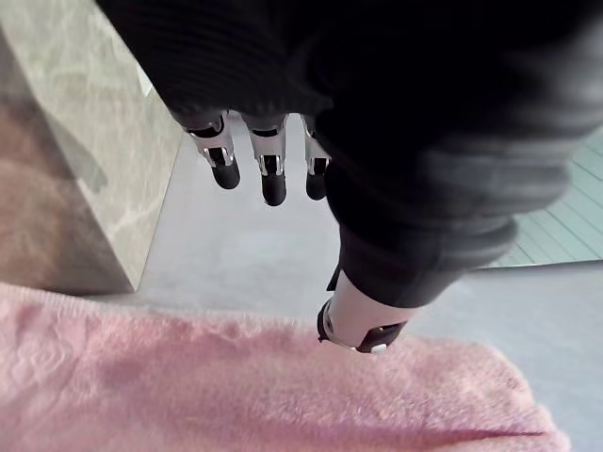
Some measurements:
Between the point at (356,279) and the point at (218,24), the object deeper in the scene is the point at (356,279).
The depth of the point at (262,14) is 6 cm.
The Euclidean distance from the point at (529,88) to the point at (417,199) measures 3 cm.
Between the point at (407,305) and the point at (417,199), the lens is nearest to the point at (417,199).
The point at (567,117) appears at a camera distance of 5 cm.
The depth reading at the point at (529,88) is 5 cm.
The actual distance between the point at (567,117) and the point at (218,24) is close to 7 cm.
